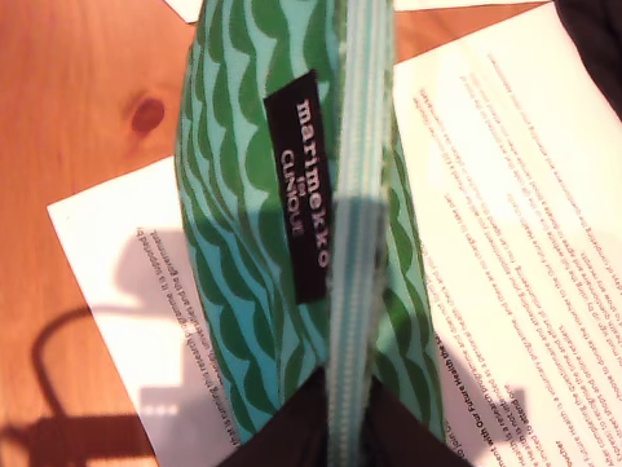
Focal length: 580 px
- Along the viewing direction, how far away is the zip at pixel [358, 139] in millimetres? Leave out the unit.
= 109
- Along the viewing direction, how far away is the spot at pixel [326, 203] in millimetres? Leave out the unit.
= 129
- Along the viewing direction, how far away is the spot at pixel [356, 212] in millimetres? Leave out the unit.
= 107
- Along the viewing direction, how far away is the spot at pixel [371, 109] in millimetres? Leave out the unit.
= 109
